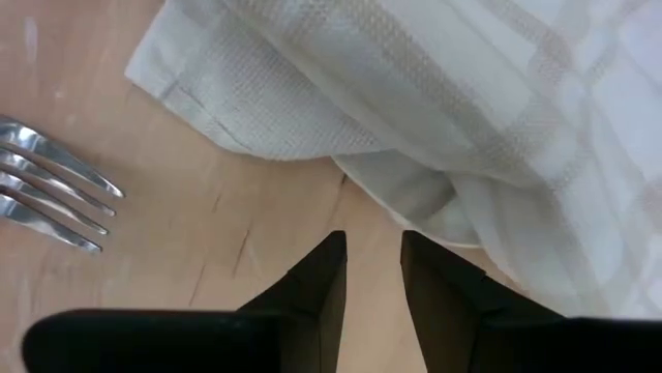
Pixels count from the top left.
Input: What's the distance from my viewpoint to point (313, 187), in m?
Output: 0.123 meters.
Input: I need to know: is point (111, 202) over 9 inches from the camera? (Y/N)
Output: N.
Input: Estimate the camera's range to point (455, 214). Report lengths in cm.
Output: 11.9 centimeters.
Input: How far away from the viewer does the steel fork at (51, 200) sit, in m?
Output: 0.105 meters.
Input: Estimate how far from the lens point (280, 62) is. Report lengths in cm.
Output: 10.4 centimeters.
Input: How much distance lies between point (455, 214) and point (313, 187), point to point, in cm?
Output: 5.2 centimeters.
